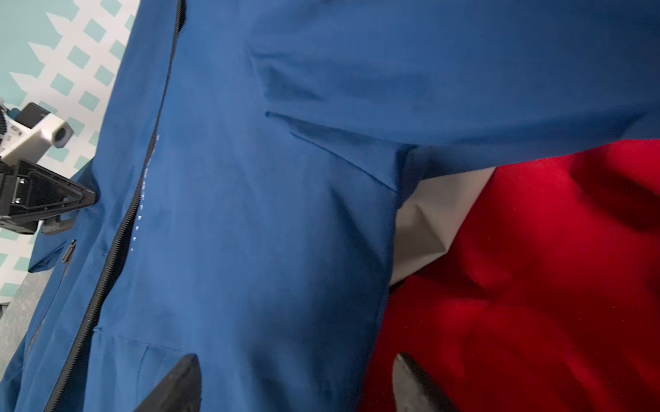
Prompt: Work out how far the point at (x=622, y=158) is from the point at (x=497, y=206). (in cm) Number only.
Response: 4.2

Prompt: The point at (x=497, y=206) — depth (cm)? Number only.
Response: 13.0

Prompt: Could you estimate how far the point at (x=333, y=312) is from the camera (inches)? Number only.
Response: 4.5

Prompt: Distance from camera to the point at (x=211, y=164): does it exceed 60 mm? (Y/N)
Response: Y.

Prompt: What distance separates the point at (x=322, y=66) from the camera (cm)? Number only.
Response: 10.8

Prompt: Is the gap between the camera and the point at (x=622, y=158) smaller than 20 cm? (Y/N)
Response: Y.

